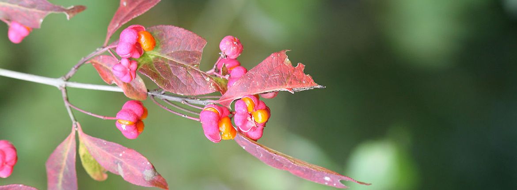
Tell me the distance between the camera and the red leaf at x=270, y=79.
(a) 20.5 centimetres
(b) 31.2 centimetres
(c) 13.5 centimetres
a
Looking at this photo, what's the depth of the pink berry at x=251, y=116?
(a) 20.6 centimetres
(b) 41.8 centimetres
(c) 59.4 centimetres
(d) 29.4 centimetres
a
camera to the green leaf at x=178, y=62 distance pls
(a) 48.7 centimetres
(b) 32.5 centimetres
(c) 21.7 centimetres
(d) 73.0 centimetres
c
How far into the scene is the berry stem at x=85, y=61, counting from the camera?
(a) 22.7 centimetres
(b) 55.3 centimetres
(c) 35.4 centimetres
(d) 14.5 centimetres
a
What's the 3D distance the berry stem at x=85, y=61 to the pink berry at x=251, y=116?
(a) 7.0 centimetres
(b) 22.4 centimetres
(c) 12.5 centimetres
a
